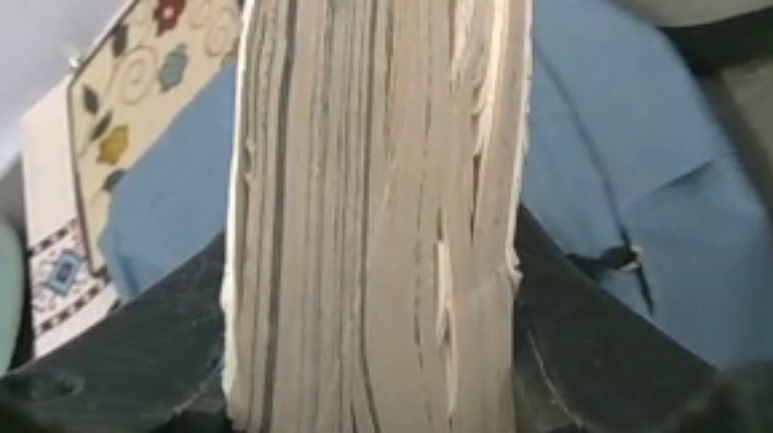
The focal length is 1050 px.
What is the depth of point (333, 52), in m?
0.097
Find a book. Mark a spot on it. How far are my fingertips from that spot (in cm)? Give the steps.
Where the fingertips would meet: at (391, 205), depth ≈ 14.9 cm
Book: at (386, 25), depth ≈ 9.9 cm
Ahead = object depth − fingertip depth = 9.9 − 14.9 = -5.0 cm
Right of the fingertips ≈ 0.1 cm
Down from the fingertips ≈ -2.3 cm
Total distance = √(ahead² + right² + down²) = √((-5.0)² + 0.1² + (-2.3)²) = 5.5 cm
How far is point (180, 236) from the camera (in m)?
0.557
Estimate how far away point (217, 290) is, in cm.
9.9
